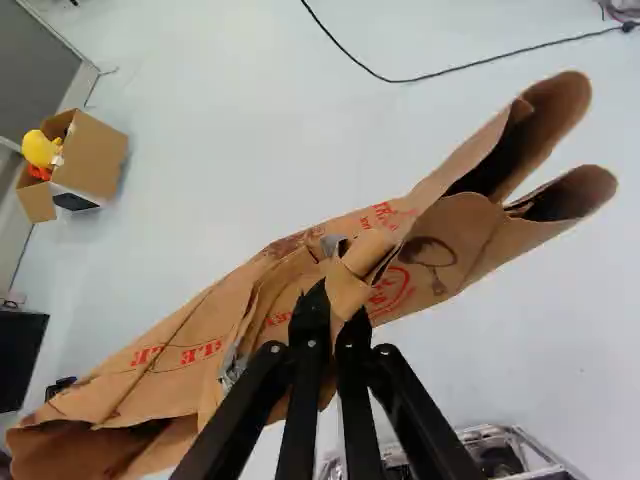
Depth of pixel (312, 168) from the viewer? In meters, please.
1.127 m
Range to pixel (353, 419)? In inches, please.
3.6 in
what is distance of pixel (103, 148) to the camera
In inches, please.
50.3 in
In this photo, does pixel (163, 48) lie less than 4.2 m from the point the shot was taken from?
Yes
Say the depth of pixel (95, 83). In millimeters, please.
1856 mm
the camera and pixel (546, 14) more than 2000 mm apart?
No
